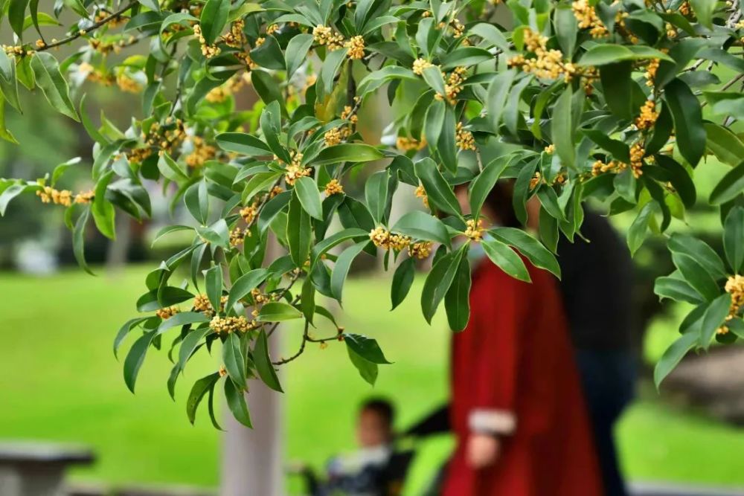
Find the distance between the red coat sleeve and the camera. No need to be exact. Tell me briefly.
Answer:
Roughly 397 cm from the viewpoint.
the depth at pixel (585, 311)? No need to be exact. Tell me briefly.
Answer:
Somewhere near 474 cm.
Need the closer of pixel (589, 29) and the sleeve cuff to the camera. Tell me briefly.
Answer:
Pixel (589, 29) is nearer the lens.
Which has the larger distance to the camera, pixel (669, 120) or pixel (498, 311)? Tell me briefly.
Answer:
The farther one is pixel (498, 311).
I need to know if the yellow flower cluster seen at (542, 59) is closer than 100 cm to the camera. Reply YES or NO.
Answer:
NO
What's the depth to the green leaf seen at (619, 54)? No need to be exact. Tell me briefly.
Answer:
Roughly 180 cm from the viewpoint.
